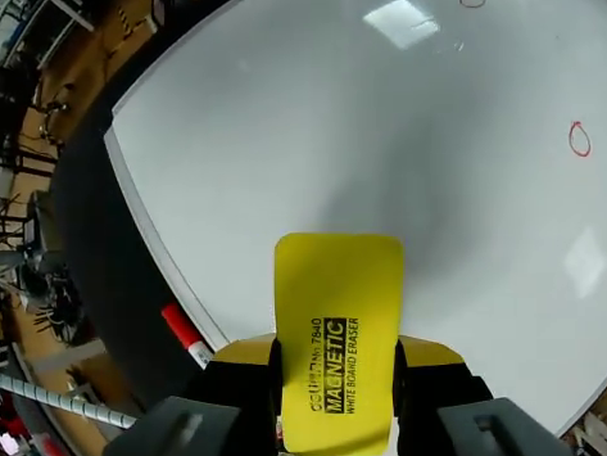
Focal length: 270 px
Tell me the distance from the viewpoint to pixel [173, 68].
8.2 inches
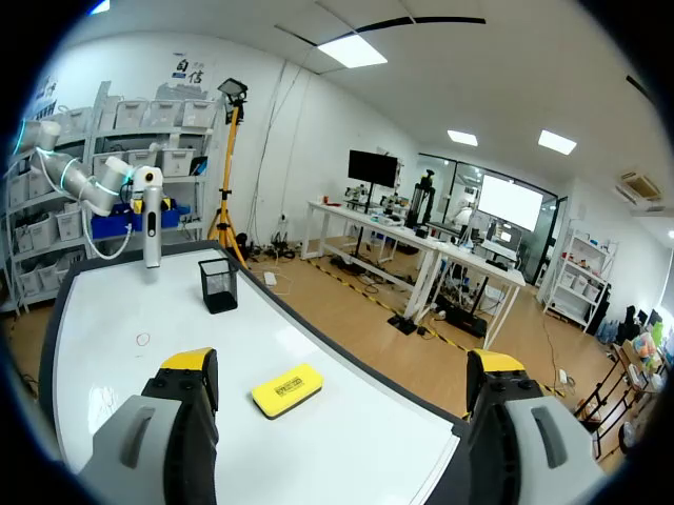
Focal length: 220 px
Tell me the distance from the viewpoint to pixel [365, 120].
140.7 inches
